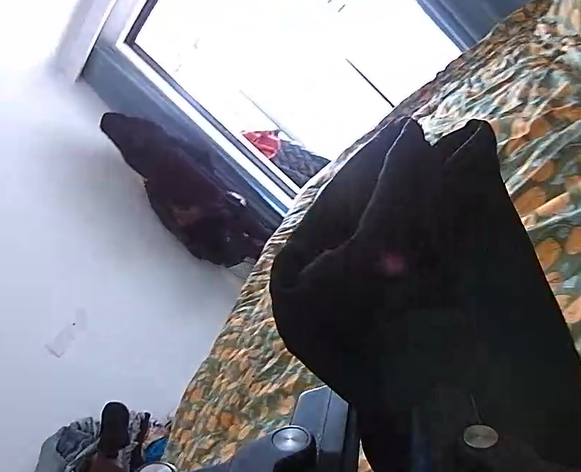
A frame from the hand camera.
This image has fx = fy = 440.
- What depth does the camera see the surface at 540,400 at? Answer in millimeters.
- 84 mm
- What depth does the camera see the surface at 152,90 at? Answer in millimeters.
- 2905 mm
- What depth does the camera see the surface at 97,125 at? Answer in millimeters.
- 2854 mm
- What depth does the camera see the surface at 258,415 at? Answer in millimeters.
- 731 mm
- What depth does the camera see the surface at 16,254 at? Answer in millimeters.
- 2054 mm
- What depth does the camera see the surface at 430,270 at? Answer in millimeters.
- 95 mm
